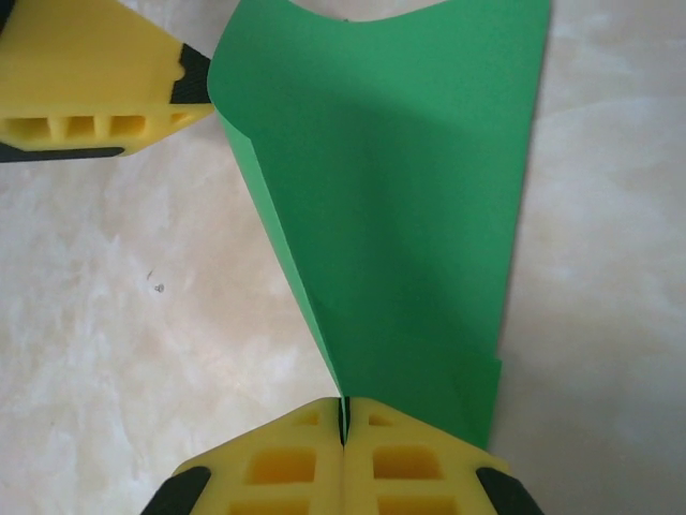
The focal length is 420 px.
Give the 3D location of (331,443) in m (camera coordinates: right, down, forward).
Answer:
(-0.002, 0.030, 0.070)

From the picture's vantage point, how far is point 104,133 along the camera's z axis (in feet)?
0.404

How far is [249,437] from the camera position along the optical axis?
73 millimetres

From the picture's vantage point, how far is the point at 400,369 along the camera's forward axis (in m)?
0.106

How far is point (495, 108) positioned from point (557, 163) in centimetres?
2.2

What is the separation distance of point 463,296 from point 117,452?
14.0 centimetres

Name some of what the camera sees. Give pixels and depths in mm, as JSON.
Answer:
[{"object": "paper", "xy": [397, 215], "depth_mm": 118}]

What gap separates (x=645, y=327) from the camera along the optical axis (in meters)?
0.084

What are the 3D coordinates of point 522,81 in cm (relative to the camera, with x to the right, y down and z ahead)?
(4.7, -4.7, 10.9)

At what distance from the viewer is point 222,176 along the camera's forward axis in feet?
0.538

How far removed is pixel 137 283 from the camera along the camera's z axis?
175 mm

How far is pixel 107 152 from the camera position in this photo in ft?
0.437

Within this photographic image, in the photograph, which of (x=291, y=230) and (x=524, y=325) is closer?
(x=524, y=325)

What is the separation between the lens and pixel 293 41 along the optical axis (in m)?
0.143

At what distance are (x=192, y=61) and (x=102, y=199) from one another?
11.3 centimetres

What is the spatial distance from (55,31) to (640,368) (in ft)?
0.535

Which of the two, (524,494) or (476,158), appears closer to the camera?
(524,494)

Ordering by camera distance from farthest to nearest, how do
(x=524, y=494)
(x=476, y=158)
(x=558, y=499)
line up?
1. (x=476, y=158)
2. (x=558, y=499)
3. (x=524, y=494)
